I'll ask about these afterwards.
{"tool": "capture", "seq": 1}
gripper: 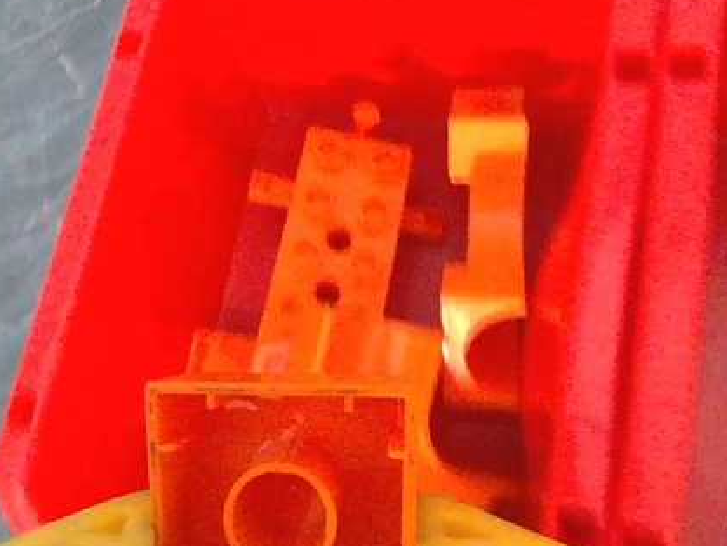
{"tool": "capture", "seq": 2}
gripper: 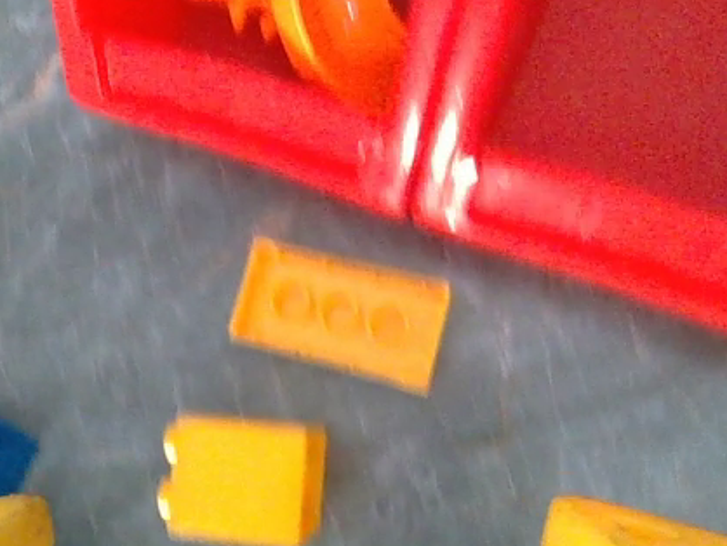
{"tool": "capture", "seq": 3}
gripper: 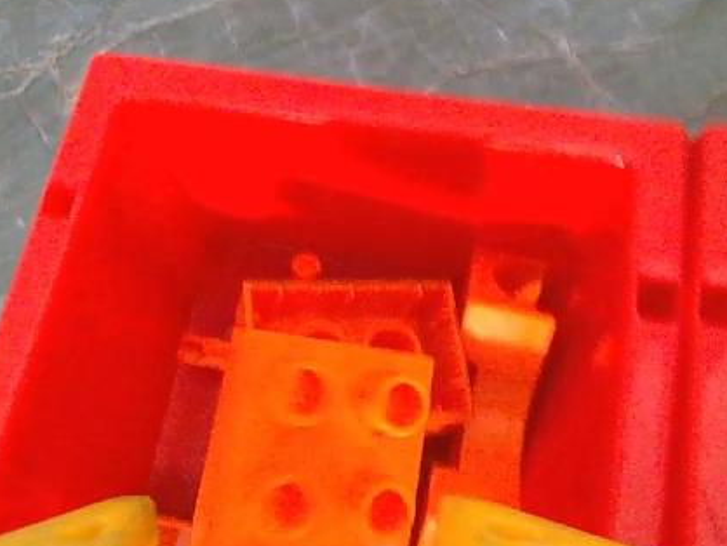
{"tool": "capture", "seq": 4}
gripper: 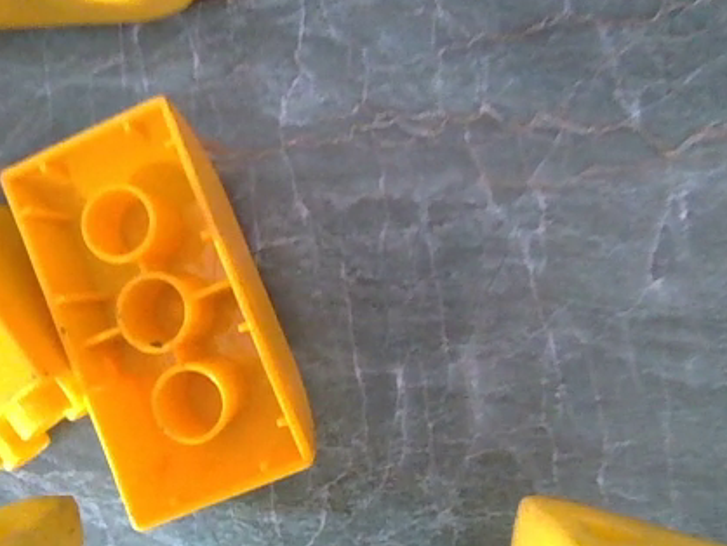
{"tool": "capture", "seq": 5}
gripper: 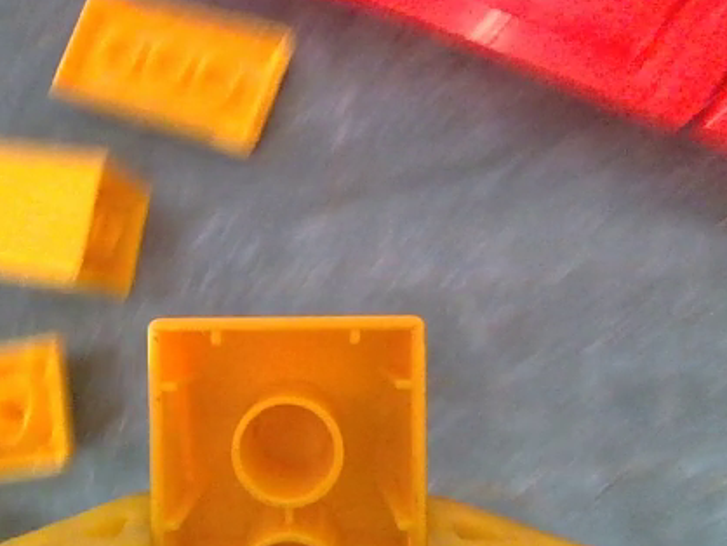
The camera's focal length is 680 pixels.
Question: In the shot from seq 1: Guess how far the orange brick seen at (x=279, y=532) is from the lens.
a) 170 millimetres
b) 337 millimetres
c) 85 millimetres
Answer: c)

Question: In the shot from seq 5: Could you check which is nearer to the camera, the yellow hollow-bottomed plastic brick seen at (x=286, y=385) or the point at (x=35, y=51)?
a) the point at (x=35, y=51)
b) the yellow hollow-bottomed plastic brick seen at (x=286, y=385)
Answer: b)

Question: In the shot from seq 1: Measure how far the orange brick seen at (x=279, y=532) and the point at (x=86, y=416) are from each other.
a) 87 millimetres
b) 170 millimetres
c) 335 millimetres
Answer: a)

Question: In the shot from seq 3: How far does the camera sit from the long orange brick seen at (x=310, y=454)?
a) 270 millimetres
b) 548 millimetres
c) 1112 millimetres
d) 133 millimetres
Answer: d)

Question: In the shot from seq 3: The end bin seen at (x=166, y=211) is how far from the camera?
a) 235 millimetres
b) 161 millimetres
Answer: b)

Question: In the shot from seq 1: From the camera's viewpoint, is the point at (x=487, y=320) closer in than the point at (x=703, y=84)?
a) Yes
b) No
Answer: b)

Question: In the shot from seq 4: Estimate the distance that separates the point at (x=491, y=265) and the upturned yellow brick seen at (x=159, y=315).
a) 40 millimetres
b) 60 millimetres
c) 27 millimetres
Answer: b)

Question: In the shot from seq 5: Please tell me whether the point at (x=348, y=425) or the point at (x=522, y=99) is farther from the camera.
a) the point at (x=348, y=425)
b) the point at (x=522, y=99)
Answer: b)

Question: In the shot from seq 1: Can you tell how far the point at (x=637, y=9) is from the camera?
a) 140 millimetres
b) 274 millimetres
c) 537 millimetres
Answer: a)

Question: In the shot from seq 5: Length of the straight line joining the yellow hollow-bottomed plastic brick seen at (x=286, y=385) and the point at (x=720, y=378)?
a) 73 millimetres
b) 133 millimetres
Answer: b)

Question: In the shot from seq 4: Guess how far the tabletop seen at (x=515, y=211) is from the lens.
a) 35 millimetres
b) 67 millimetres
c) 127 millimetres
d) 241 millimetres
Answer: c)

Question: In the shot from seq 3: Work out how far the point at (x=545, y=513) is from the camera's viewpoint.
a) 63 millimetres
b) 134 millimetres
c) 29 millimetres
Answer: b)

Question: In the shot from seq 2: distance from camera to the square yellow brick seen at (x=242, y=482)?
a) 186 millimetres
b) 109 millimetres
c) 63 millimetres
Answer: a)

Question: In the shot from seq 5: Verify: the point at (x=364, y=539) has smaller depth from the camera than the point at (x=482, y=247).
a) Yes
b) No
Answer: a)

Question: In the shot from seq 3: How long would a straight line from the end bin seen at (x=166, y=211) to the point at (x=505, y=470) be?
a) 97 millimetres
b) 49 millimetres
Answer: a)

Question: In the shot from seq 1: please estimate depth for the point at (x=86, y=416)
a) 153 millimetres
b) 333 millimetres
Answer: a)

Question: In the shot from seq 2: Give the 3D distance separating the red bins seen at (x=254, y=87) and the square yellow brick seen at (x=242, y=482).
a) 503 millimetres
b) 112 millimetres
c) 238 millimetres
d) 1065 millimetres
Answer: b)

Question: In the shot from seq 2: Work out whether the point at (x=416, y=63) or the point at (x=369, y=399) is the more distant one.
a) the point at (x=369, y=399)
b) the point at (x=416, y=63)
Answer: a)

